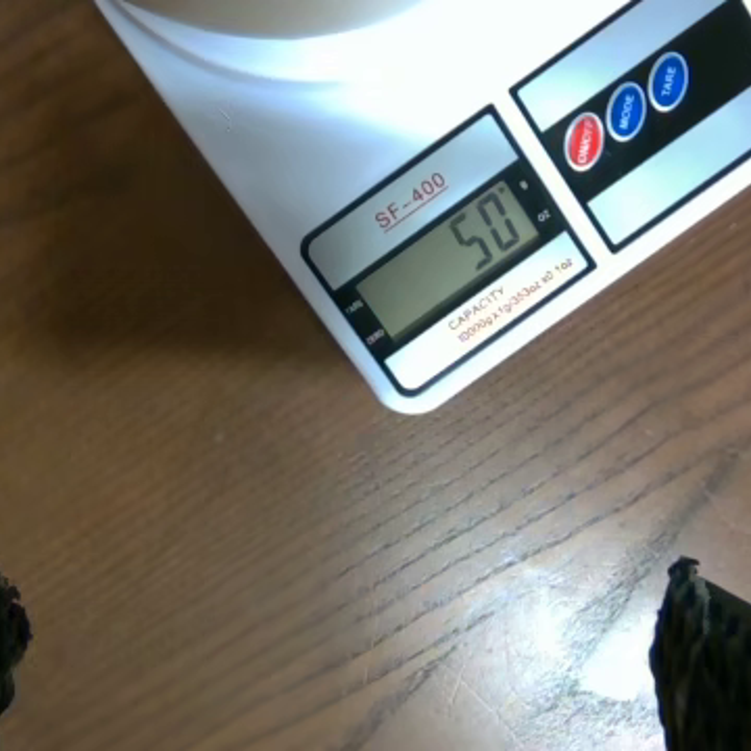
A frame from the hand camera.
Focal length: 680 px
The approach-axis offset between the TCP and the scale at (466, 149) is 13 cm.
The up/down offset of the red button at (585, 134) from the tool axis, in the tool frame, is 5 cm up.
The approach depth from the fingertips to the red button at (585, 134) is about 13 cm.
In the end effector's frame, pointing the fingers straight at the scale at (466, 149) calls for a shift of 4 cm to the right and 5 cm up.
